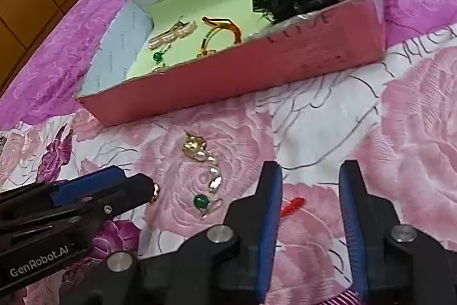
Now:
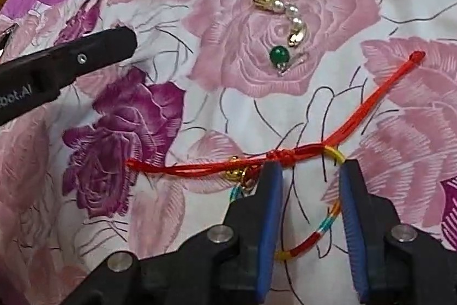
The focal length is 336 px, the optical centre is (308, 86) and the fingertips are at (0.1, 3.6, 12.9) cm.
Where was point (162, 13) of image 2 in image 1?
[119, 155]
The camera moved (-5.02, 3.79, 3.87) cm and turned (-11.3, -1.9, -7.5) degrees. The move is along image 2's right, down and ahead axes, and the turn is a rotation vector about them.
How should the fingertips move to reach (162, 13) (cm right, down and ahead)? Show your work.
Same point in image 1: (119, 155)
Lens distortion: too large to triangulate
Depth by eye ≈ 21.5 cm
Right of the camera ≈ -10.2 cm
Down from the camera ≈ -5.1 cm
From the fingertips = (right, down, depth) − fingertips = (-10.2, -5.1, 21.5) − (0.1, 3.6, 12.9) = (-10.3, -8.7, 8.6) cm
Between the fingers? no
